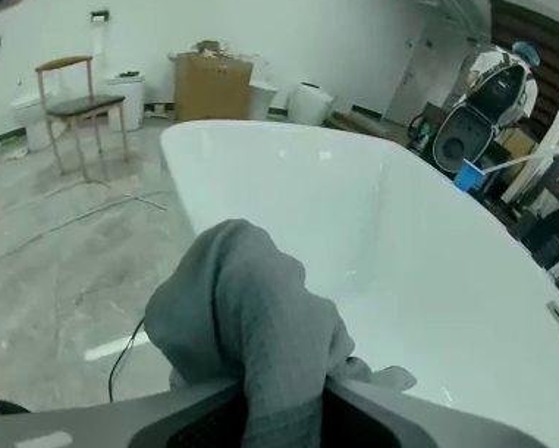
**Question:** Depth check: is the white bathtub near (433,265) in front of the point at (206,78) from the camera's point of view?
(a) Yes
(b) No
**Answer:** a

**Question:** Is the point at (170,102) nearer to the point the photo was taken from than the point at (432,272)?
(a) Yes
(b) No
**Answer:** b

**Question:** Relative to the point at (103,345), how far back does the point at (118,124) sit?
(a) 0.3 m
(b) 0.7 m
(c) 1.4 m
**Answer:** c

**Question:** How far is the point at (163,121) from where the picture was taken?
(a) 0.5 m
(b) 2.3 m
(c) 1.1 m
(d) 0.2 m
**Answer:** b

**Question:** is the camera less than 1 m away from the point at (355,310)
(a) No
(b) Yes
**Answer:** b

